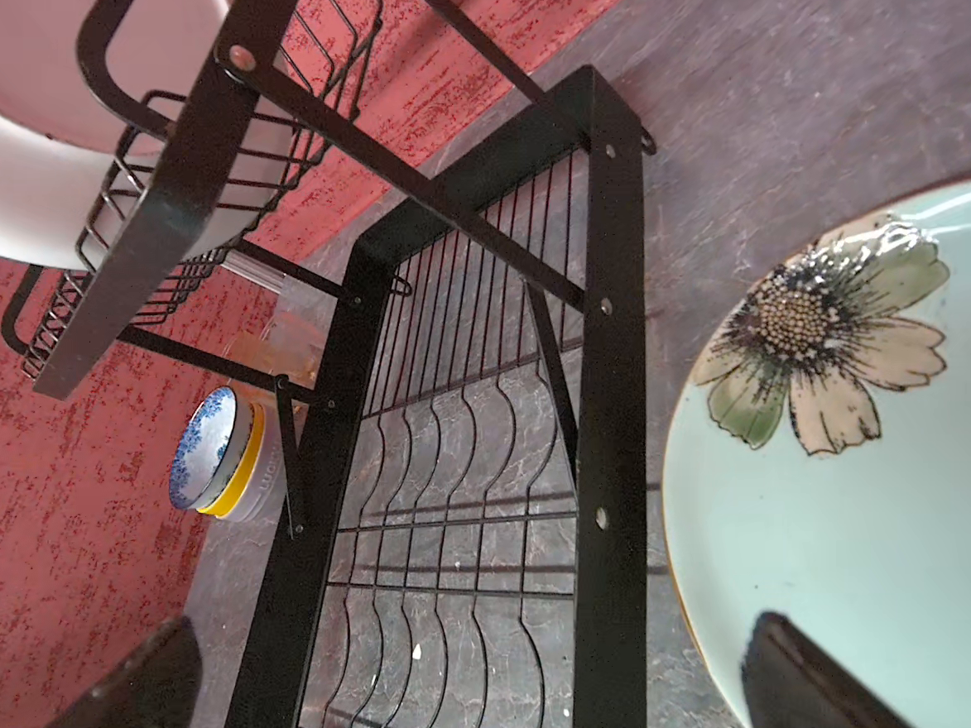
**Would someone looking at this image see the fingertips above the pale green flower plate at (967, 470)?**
no

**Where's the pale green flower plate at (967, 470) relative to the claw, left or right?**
right

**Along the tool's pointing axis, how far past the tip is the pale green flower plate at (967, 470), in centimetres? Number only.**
8.1

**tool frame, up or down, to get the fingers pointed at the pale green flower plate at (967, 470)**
down

